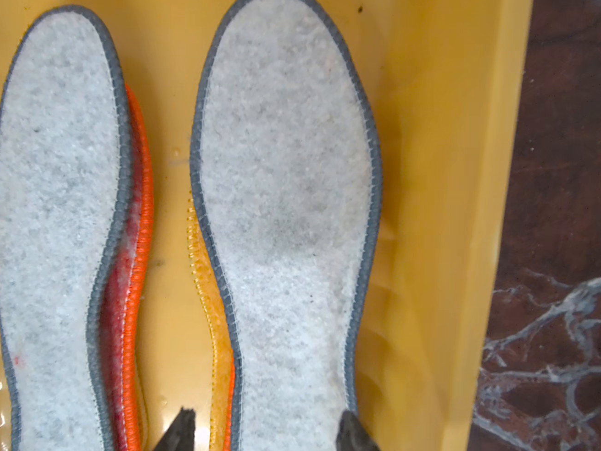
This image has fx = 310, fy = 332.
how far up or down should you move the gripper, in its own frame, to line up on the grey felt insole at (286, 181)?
5.1 cm up

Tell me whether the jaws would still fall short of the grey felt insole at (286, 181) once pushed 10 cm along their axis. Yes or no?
No

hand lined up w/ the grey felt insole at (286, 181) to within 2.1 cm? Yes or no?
No

